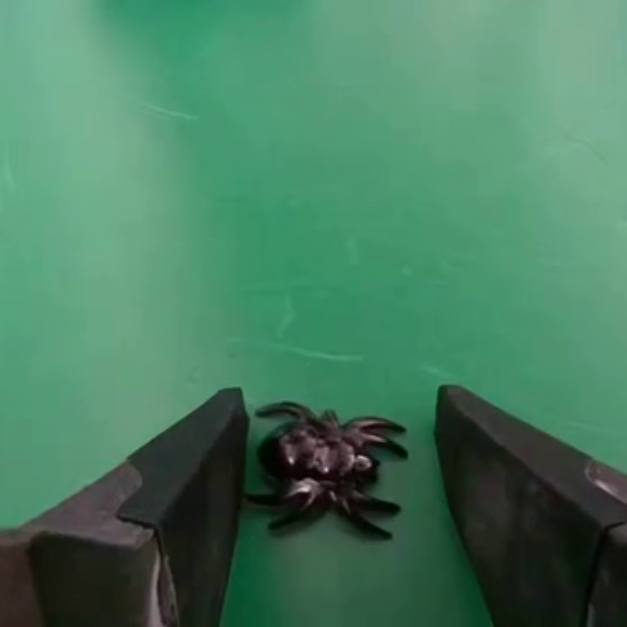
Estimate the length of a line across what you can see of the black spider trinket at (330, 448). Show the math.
Real span ≈ 1.9 cm
Edges: (323, 514), (334, 412)
Span in the image = √((334 - 323)² + (514 - 412)²) = 103 px
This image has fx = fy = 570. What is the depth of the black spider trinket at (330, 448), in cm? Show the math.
Depth = focal length · real span / span in the image = 570 · 1.9 / 103 = 10.5 cm
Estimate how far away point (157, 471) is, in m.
0.072
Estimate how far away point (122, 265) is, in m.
0.137
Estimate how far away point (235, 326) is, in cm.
12.4
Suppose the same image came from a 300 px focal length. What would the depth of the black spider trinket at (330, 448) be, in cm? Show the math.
Depth = focal length · real span / span in the image = 300 · 1.9 / 103 = 5.5 cm
